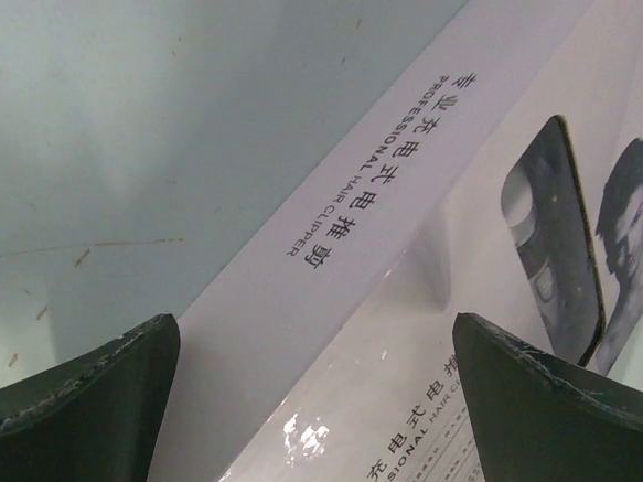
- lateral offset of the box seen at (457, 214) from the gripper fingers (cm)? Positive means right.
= +4.3
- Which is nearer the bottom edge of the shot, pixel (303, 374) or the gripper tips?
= pixel (303, 374)
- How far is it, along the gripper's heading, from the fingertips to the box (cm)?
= 2.4
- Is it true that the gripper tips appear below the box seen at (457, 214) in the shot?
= yes
